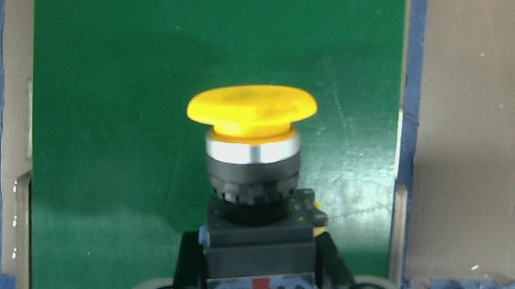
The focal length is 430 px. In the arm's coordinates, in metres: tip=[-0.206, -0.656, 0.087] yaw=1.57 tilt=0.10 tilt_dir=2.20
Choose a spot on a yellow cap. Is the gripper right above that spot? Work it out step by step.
Yellow cap: at (251, 108)
Where the gripper would land: (254, 258)
Error right in the picture ≈ -0.005 m
Error up in the picture ≈ 0.059 m
Picture right, in the arm's axes = (cos(yaw), sin(yaw)) = (cos(1.57), sin(1.57)) = (0.001, 1.000)
Picture up, in the arm's axes = (-sin(yaw), cos(yaw)) = (-1.000, 0.001)
Move = error right · picture right + error up · picture up = -0.005 · (0.001, 1.000) + 0.059 · (-1.000, 0.001) = (-0.059, -0.005) m
Target = tip + move = (-0.206, -0.656) + (-0.059, -0.005) = (-0.265, -0.661) m
Distance to move = √((-0.059)² + (-0.005)²) = 0.059 m
Lined up (within 0.02 m)? 0.059 ≥ 0.02, so no
